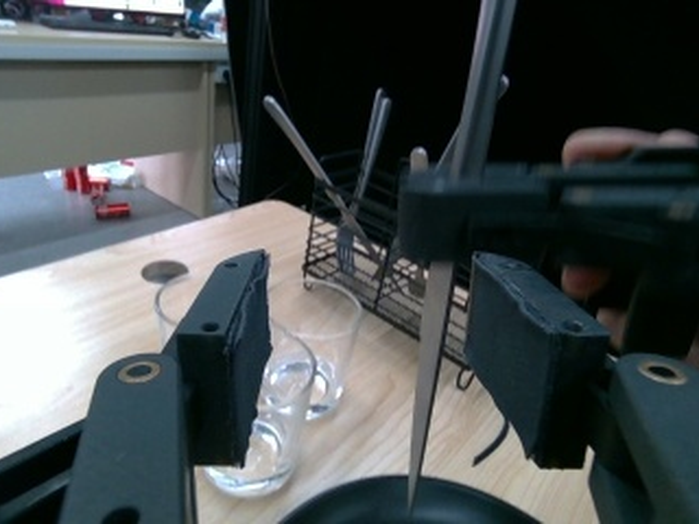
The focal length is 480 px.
which farther the spot at <234, 271> or the spot at <27, 413>	the spot at <27, 413>
range offset the spot at <510, 232> behind the spot at <237, 370>	5.8 centimetres
the spot at <440, 143> camera depth	130.1 centimetres
the spot at <407, 201> z distance from camera	13.7 centimetres
the spot at <226, 300> range from camera	8.1 centimetres
